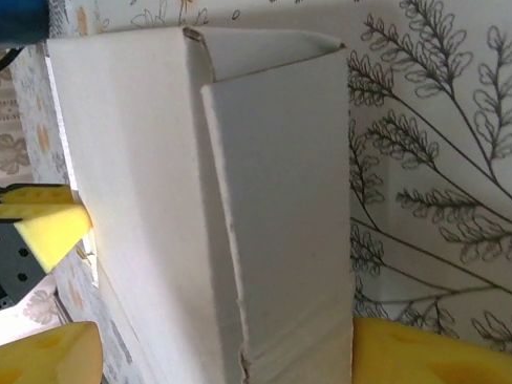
What would it take, sideways and vertically, for the arm to point at the paper box at (206, 133)?
Answer: Left: 0.003 meters, up: 0.052 meters
Camera distance of the paper box at (206, 133)?
Answer: 0.062 meters
